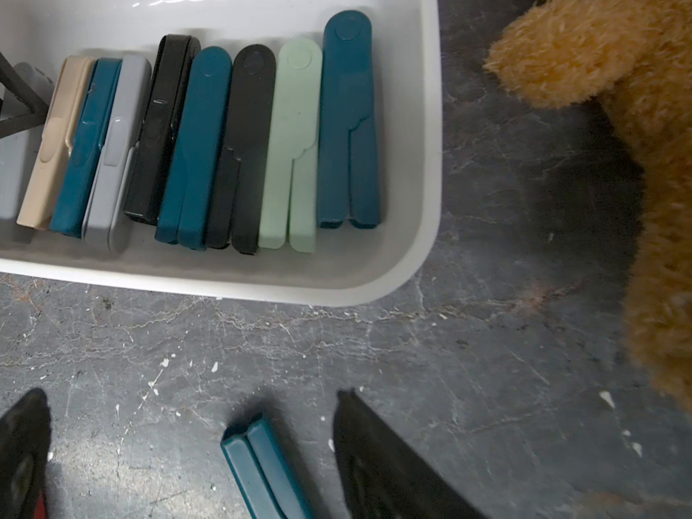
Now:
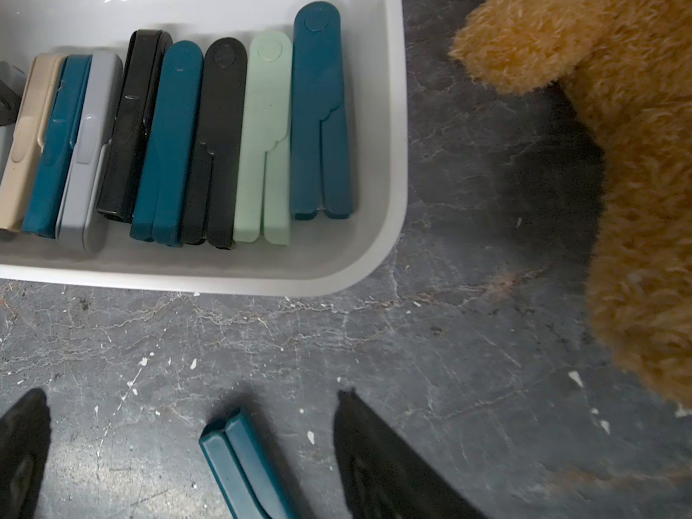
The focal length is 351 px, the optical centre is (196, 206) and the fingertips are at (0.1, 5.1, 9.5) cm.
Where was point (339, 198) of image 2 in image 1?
[367, 208]
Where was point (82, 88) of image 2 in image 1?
[111, 91]
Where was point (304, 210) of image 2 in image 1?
[331, 219]
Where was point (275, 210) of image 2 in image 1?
[301, 218]
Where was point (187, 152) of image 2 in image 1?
[214, 157]
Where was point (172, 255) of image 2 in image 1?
[195, 259]
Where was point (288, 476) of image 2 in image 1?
[308, 483]
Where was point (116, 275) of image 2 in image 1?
[138, 277]
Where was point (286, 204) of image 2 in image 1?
[313, 212]
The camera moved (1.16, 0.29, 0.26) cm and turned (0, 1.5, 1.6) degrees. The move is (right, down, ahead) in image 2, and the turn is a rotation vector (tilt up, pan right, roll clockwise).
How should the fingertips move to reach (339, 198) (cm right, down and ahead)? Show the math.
Same point in image 1: (367, 208)
Lens distortion: small
Without the rotation = (367, 208) rotated by (0, -1.5, -1.6) degrees = (356, 203)
Shift in x = 356 - 339 = 17 px
Pixels from centre = 356 - 196 = 160 px
Depth = (focal length * move right - pixels from centre * move ahead) / shift = (351 * 1.16 - 160 * 0.26) / 17 = (407.16 - 41.6) / 17 = 365.56 / 17 = 21.5 cm
Right of the camera = (x - centre x) * depth / focal length = (339 - 196) * 21.5 / 351 = 8.8 cm
Down from the camera = (y - centre y) * depth / focal length = (198 - 206) * 21.5 / 351 = -0.5 cm
Offset = (right, down, depth) - fingertips = (8.8, -0.5, 21.5) - (0.1, 5.1, 9.5) = (8.7, -5.6, 12.0) cm
Between the fingers? no
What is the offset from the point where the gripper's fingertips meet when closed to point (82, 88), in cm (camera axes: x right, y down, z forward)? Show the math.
Same point in image 1: (111, 91)
Lens distortion: small
Without the rotation = (111, 91) rotated by (0, -1.5, -1.6) degrees = (98, 93)
Shift in x = 98 - 82 = 16 px
Pixels from centre = 98 - 196 = -98 px
Depth = (focal length * move right - pixels from centre * move ahead) / shift = (351 * 1.16 - (-98) * 0.26) / 16 = (407.16 - (-25.48)) / 16 = 432.64 / 16 = 27.0 cm
Right of the camera ~ -8.7 cm
Down from the camera ~ -8.5 cm
Offset = (right, down, depth) - fingertips = (-8.7, -8.5, 27.0) - (0.1, 5.1, 9.5) = (-8.8, -13.6, 17.5) cm
Between the fingers? no
